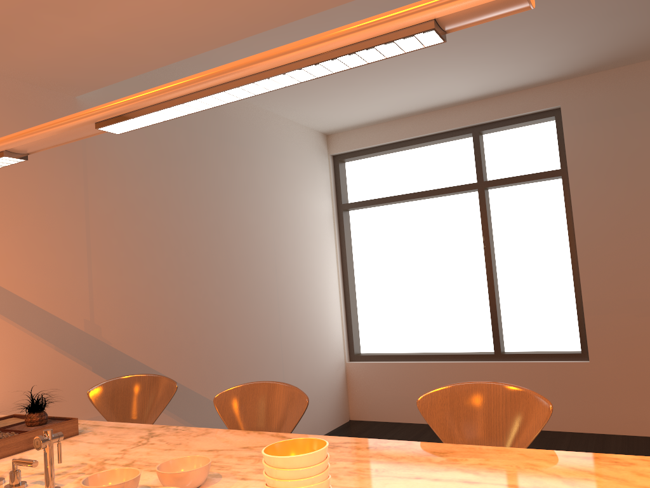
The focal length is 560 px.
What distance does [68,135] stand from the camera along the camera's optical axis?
1.50 meters

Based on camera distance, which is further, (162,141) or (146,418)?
(162,141)

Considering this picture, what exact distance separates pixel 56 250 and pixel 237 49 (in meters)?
1.73

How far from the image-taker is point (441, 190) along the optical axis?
215 inches

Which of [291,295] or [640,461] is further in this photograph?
[291,295]

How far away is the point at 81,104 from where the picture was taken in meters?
3.29

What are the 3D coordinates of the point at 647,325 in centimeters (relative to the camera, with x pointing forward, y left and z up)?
(450, -258, -65)

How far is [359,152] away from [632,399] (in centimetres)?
336

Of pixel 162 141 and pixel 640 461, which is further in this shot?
pixel 162 141

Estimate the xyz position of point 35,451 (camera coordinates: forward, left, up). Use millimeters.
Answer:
(1891, 973, -696)

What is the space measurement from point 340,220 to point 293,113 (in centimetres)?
134

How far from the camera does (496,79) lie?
15.4 ft

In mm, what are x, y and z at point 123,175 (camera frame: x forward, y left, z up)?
(3508, 1256, 425)

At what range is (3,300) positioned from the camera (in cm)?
276

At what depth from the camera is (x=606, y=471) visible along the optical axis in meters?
1.29

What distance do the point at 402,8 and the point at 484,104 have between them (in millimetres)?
4508

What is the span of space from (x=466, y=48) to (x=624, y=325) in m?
2.57

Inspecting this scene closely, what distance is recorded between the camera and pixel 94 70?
2905 mm

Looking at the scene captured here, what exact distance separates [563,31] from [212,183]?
2.71 meters

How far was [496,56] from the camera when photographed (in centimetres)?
422

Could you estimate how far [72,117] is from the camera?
4.66 feet

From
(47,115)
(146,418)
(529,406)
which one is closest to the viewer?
(529,406)

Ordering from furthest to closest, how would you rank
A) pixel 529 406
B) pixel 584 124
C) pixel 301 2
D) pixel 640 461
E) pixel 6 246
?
pixel 584 124 → pixel 6 246 → pixel 301 2 → pixel 529 406 → pixel 640 461
